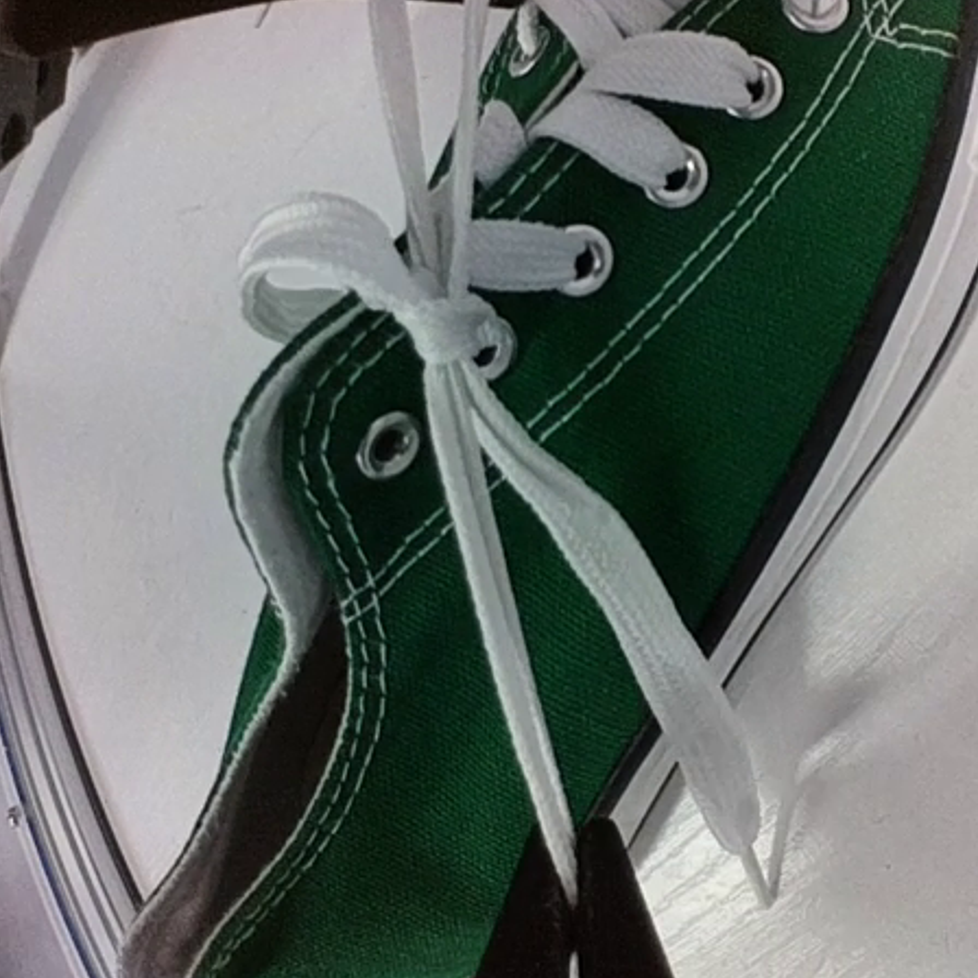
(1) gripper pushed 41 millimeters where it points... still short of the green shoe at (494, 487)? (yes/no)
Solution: no
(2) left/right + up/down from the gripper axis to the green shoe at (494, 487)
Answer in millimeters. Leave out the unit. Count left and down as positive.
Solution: (+13, -41)
